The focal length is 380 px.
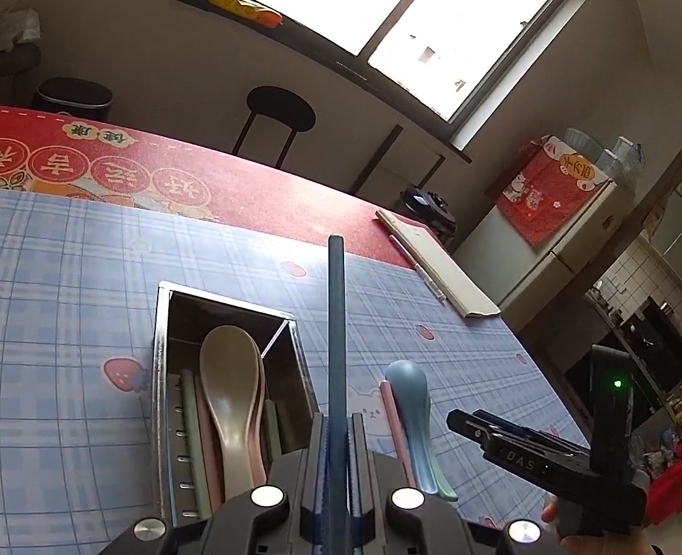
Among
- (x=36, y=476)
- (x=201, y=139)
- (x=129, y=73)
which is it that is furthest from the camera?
(x=201, y=139)

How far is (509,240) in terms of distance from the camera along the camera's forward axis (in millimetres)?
1881

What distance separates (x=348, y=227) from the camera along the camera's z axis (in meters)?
0.580

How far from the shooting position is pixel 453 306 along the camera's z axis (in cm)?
59.0

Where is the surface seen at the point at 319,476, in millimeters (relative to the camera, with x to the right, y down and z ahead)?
(-5, 48, 83)

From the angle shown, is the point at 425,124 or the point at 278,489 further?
the point at 425,124

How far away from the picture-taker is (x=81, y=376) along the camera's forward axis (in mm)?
175

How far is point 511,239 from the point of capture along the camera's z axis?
1871 millimetres

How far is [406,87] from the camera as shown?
1.587 meters

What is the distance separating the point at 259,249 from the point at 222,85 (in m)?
0.964

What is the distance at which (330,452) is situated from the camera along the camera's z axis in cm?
10.3

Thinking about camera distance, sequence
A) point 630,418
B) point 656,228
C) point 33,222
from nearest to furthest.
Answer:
1. point 630,418
2. point 33,222
3. point 656,228

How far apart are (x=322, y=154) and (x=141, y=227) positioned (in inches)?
49.67

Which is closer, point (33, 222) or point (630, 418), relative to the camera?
point (630, 418)

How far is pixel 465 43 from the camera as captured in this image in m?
1.516

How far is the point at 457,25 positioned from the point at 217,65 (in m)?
1.111

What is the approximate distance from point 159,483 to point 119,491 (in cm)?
4.4

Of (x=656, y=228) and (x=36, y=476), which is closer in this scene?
(x=36, y=476)

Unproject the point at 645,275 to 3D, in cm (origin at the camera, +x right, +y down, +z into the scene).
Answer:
(319.3, -14.3, 306.6)

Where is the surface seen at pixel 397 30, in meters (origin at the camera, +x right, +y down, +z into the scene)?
(0.237, -1.052, 1.352)

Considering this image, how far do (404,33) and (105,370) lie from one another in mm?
1674

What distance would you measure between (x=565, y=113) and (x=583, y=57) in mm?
393

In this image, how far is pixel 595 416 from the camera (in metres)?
0.193
